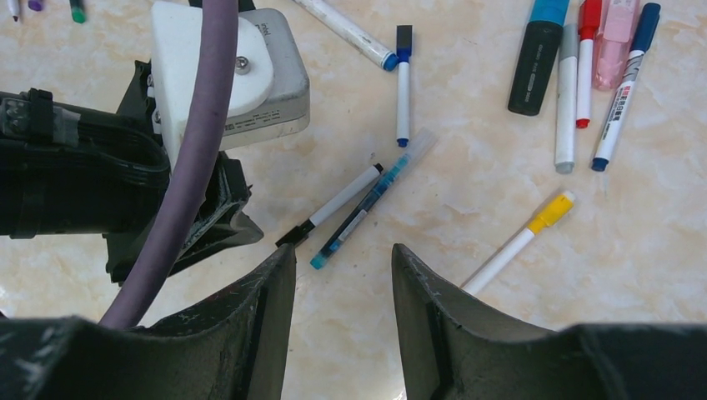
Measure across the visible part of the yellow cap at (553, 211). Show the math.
Actual size ≈ 4.0 cm
Opposite edges: (532, 231), (573, 194)
Apparent size = √((573 - 532)² + (231 - 194)²) = 55 px
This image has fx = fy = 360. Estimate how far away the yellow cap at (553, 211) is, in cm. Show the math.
Distance = focal length · actual size / apparent size = 360 · 4.0 / 55 = 26.2 cm
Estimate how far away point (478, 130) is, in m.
0.291
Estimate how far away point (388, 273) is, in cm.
28.1
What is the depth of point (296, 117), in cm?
13.1
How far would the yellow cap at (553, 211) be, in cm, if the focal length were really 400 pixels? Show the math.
Distance = focal length · actual size / apparent size = 400 · 4.0 / 55 = 29.1 cm
